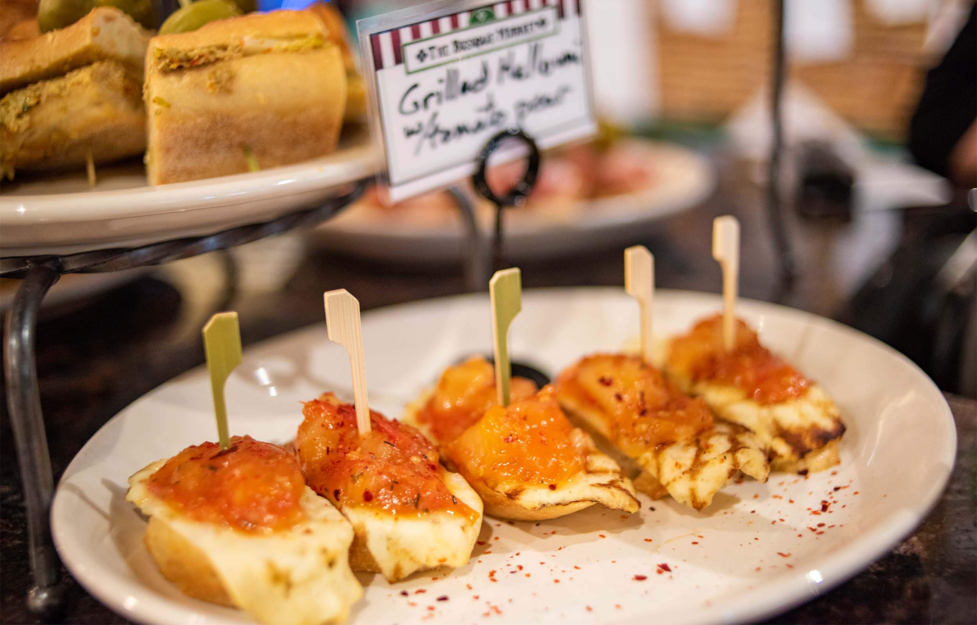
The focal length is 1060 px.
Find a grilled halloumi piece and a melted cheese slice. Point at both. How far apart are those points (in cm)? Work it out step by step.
Grilled halloumi piece: pixel (518, 448), depth ≈ 34.0 cm
Melted cheese slice: pixel (416, 534), depth ≈ 31.1 cm
Difference in the image plane ≈ 3.7 cm
Depth difference = 34.0 − 31.1 = 2.9 cm
Distance = √(difference in the image plane² + depth difference²) = √(3.7² + 2.9²) = 4.7 cm
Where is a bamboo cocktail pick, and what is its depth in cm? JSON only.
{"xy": [352, 344], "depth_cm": 33.4}
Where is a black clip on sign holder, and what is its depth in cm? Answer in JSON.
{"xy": [515, 191], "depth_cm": 40.1}
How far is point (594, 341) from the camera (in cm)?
46.0
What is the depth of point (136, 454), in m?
0.356
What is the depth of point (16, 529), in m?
0.352
